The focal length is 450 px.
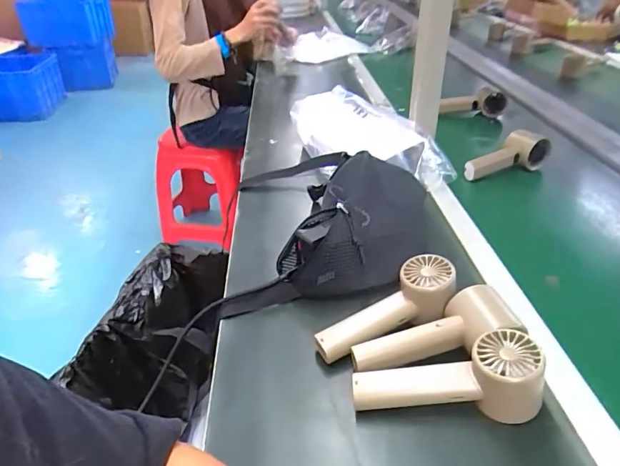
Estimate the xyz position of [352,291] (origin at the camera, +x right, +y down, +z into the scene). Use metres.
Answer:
(0.049, 0.069, 0.529)

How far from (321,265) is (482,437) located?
0.242m

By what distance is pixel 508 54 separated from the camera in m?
1.572

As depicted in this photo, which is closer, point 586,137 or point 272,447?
point 272,447

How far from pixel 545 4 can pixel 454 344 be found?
5.789 feet

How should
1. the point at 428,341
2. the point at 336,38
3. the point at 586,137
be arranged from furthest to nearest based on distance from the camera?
the point at 336,38, the point at 586,137, the point at 428,341

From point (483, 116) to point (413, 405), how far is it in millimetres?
810

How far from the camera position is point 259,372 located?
18.06 inches

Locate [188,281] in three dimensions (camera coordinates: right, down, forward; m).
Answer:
(-0.241, 0.096, 0.905)

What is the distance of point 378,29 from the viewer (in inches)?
78.46

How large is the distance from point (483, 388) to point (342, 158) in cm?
45.9

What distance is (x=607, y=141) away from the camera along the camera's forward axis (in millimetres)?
876

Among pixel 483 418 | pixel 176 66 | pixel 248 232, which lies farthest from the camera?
pixel 176 66

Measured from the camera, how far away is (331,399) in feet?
1.388

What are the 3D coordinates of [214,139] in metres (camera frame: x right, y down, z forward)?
(-0.323, -0.315, 1.536)

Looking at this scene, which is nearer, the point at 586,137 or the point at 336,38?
the point at 586,137

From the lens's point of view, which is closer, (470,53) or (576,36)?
(470,53)

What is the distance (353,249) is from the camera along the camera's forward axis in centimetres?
52.0

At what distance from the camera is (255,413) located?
0.421m

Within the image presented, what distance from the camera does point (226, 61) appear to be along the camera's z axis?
1.352m

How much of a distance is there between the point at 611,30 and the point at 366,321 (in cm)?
183.6

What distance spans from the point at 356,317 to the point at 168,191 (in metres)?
1.474

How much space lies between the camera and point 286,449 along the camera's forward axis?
0.389 metres
